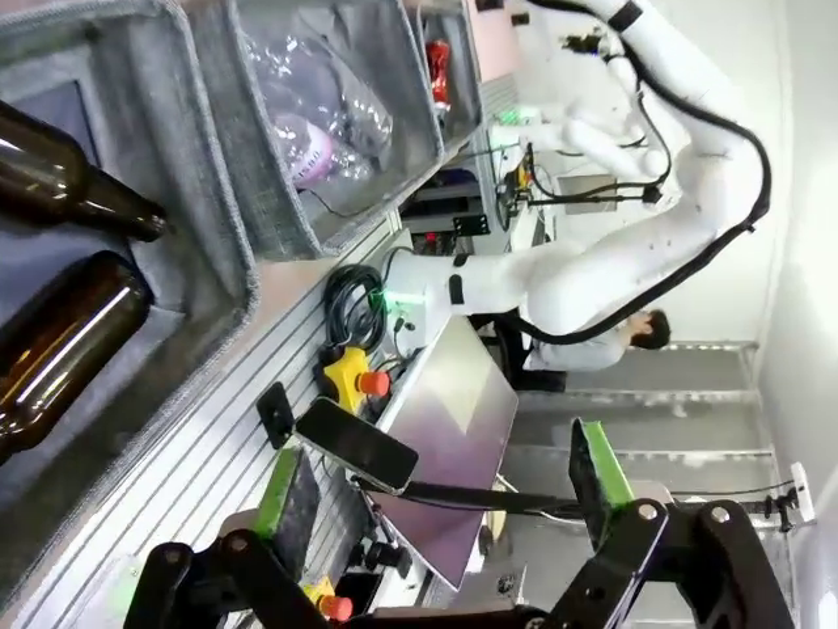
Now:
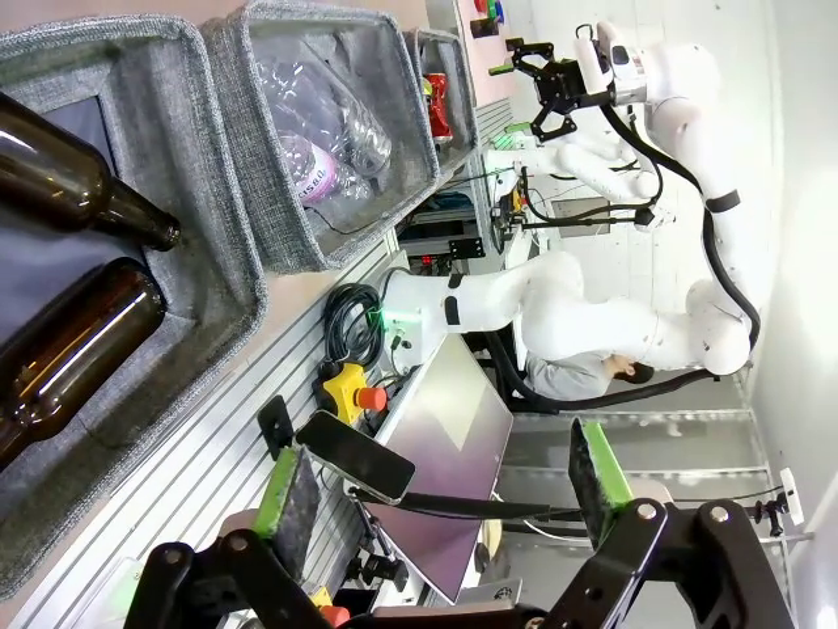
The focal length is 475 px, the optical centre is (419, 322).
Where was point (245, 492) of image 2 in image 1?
[246, 480]
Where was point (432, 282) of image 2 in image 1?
[436, 261]
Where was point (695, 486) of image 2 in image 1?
[700, 469]
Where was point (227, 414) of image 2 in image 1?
[224, 404]
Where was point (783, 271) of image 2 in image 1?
[790, 253]
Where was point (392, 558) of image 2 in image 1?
[395, 545]
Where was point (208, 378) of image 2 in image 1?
[197, 378]
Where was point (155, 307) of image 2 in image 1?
[138, 303]
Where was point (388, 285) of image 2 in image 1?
[390, 265]
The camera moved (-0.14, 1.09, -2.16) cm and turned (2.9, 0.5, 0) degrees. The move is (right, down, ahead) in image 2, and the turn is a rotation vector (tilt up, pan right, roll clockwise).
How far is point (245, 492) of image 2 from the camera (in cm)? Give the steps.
Match in image 1: (246, 480)
Lens distortion: too large to triangulate
Depth ≈ 58.6 cm
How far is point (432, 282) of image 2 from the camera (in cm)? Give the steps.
Match in image 1: (436, 261)
Lens distortion: small
Without the rotation = (436, 261) rotated by (-2.9, -0.5, 0) degrees = (432, 285)
Disparity in y = 285 − 282 = 3 px, too small to triangulate
Depth ≈ 92.1 cm
